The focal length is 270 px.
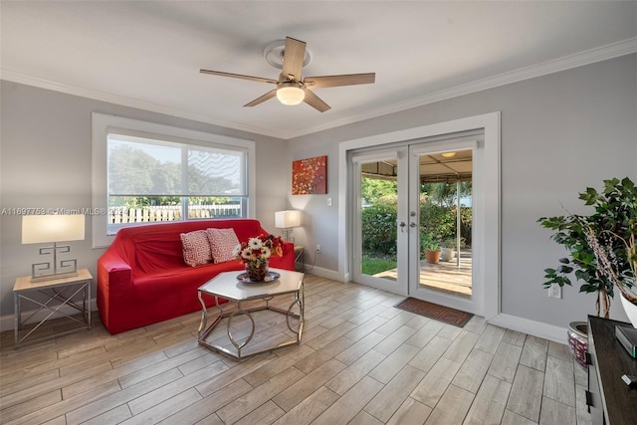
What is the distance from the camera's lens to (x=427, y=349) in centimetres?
229

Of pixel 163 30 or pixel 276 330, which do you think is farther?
pixel 276 330

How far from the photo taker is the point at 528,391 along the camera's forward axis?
1782 millimetres

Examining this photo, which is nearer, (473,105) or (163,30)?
(163,30)

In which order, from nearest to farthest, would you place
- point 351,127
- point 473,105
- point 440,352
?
point 440,352 < point 473,105 < point 351,127

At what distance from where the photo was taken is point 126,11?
1787mm

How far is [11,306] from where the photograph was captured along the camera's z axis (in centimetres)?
266

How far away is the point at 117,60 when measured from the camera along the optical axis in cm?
239

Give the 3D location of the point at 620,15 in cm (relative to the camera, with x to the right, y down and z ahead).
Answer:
(203, -132, 180)

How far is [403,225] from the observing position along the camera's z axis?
3582 millimetres

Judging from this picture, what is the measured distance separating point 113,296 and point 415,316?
3026 mm

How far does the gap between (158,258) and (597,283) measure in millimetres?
4187

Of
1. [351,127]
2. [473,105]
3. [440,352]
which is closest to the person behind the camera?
[440,352]

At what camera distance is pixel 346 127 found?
4.04 metres

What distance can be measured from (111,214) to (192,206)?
3.14 feet

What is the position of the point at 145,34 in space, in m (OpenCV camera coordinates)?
(-1.30, -1.34, 2.03)

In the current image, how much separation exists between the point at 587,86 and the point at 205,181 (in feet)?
14.4

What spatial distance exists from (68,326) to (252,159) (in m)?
3.04

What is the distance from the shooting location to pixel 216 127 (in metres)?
4.07

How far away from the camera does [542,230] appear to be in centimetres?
246

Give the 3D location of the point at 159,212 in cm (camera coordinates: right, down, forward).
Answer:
(-215, 0, 364)

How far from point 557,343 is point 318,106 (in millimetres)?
3018

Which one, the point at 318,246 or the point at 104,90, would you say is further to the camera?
the point at 318,246
